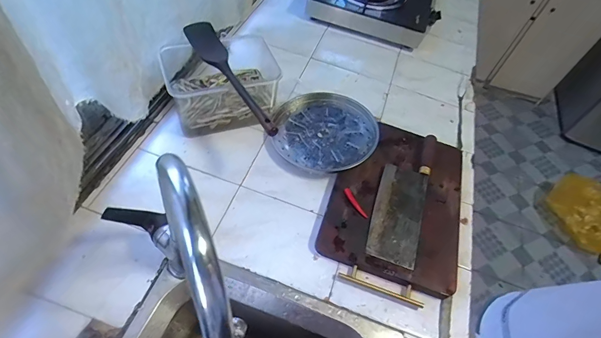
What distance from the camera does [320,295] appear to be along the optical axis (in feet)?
1.891

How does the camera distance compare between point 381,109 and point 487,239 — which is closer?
point 381,109

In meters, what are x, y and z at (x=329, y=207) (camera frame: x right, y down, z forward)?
(0.054, 0.070, 0.648)

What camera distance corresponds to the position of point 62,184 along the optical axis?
49.2 centimetres

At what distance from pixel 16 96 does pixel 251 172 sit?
38.7 centimetres

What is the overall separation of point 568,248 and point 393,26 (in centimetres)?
128.6

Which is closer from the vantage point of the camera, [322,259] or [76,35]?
[76,35]

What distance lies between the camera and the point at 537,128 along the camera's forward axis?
2010mm

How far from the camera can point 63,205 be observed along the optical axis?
0.500m

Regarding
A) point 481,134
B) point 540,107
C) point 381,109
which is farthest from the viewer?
point 540,107

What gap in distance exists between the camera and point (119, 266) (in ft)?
1.868

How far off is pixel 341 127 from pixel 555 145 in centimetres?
171.5

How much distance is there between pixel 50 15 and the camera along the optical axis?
1.497ft

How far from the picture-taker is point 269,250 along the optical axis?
615mm

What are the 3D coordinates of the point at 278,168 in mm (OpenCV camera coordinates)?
(-43, -1, 708)

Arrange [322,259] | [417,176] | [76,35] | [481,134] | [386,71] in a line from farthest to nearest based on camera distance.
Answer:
[481,134] → [386,71] → [417,176] → [322,259] → [76,35]

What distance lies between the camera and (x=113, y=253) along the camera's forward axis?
1.895 ft

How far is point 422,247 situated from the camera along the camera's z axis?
0.626 metres

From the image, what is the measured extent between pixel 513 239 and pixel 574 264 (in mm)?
257

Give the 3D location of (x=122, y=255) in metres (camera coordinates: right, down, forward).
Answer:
(-0.293, 0.142, 0.578)

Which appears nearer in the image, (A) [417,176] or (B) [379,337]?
(B) [379,337]

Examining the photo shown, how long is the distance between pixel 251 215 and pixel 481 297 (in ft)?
3.666

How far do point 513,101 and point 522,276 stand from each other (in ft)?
3.687
